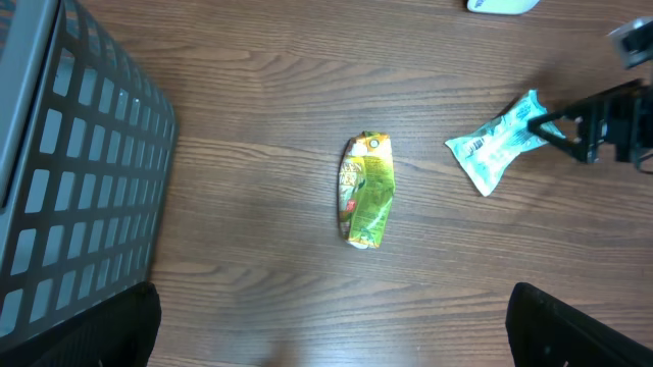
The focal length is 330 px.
For the fingertips to be even with the teal packet located at (486,149), the arm must advance 33.2 cm.
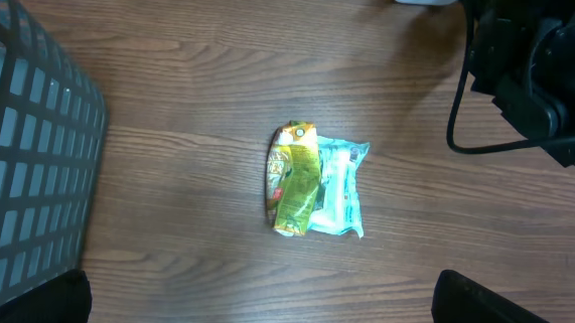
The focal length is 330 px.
For the fingertips to be even with the grey plastic lattice basket located at (20,112), the arm must advance 15.4 cm.
